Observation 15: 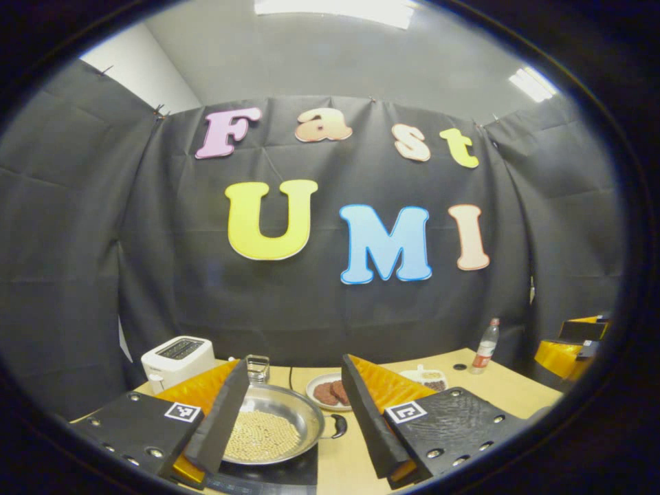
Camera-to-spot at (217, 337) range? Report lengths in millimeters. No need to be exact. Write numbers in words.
seven hundred four millimetres
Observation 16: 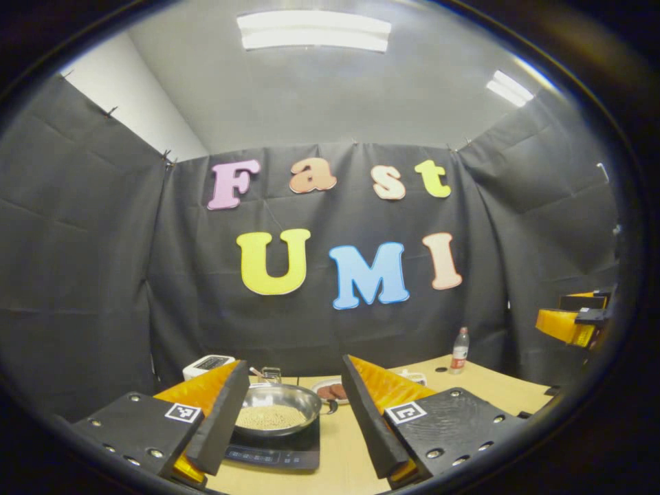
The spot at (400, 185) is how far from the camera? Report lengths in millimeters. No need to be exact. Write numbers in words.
one thousand one hundred eighty-one millimetres
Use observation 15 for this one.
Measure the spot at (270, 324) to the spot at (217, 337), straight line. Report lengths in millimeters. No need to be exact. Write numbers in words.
two hundred twenty-nine millimetres
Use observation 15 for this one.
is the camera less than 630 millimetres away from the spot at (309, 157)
no
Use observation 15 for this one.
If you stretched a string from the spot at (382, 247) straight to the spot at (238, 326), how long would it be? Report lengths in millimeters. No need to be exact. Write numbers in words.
six hundred forty-four millimetres
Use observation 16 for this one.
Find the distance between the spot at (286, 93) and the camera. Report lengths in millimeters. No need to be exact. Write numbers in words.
one thousand seven hundred thirteen millimetres
